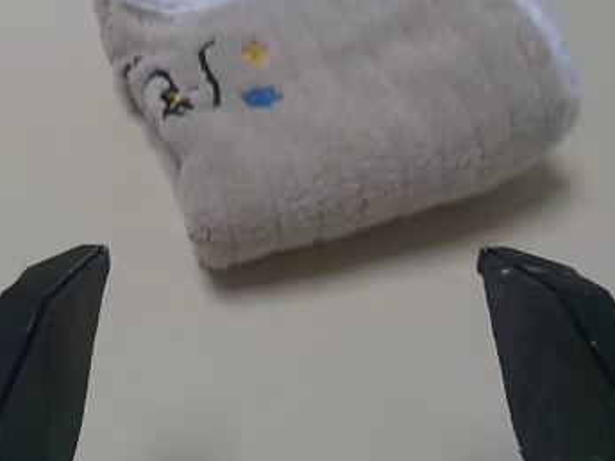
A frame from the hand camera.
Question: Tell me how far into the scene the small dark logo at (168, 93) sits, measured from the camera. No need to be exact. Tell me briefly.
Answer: Around 229 millimeters.

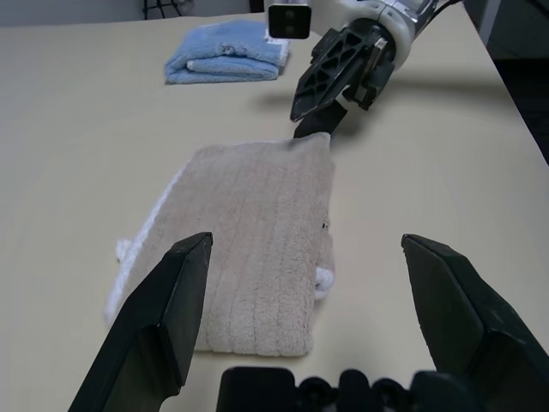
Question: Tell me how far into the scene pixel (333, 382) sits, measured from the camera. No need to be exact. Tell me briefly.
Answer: Around 180 millimeters.

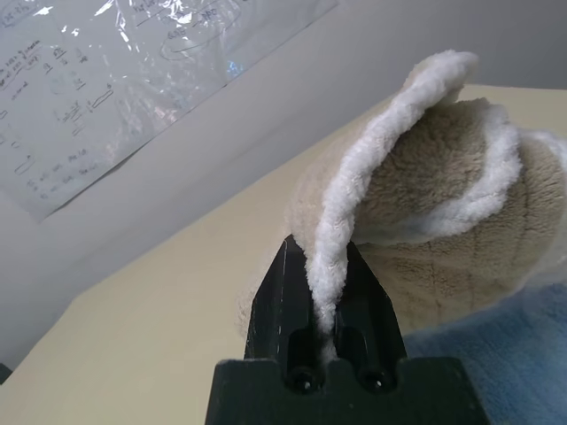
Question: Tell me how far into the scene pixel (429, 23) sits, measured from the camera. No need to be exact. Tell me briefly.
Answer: Around 880 millimeters.

